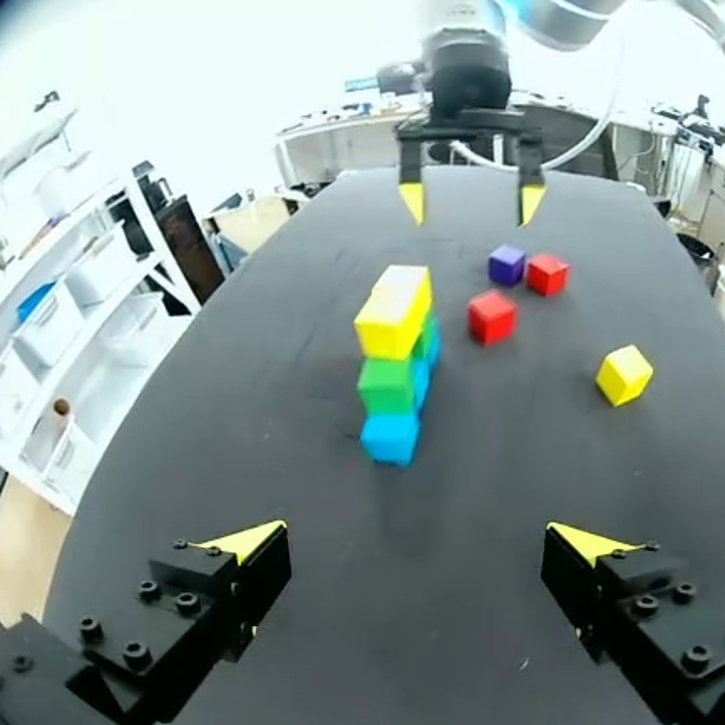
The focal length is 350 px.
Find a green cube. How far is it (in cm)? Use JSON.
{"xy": [385, 382], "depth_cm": 21.8}
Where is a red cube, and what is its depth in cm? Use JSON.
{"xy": [493, 315], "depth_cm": 28.9}
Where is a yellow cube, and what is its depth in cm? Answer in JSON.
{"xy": [623, 375], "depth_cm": 23.4}
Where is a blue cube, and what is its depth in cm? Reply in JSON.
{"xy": [389, 434], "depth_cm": 22.9}
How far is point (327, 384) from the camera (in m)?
0.306
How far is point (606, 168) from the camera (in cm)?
85.0
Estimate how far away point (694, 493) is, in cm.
19.7
